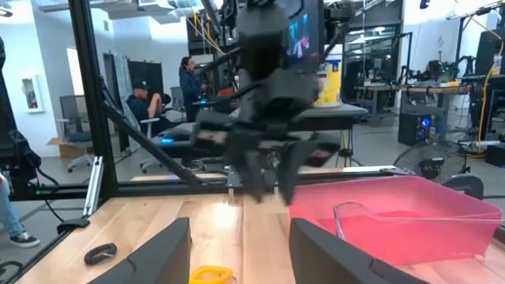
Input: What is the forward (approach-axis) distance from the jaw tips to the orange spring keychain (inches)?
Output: approximately 10.6 inches
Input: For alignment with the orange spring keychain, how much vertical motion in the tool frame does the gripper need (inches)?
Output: 8.8 inches down
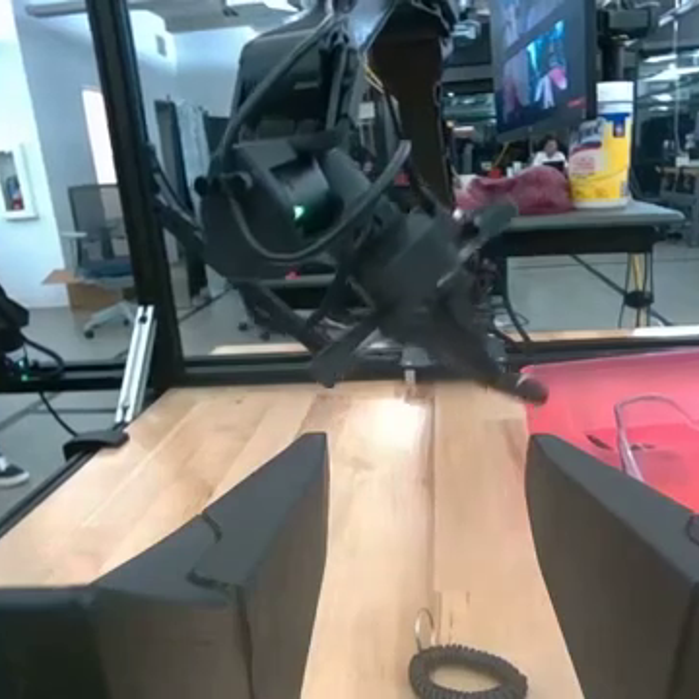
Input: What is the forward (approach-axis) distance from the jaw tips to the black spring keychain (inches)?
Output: approximately 6.2 inches
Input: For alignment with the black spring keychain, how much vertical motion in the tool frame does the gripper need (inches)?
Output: 8.3 inches down
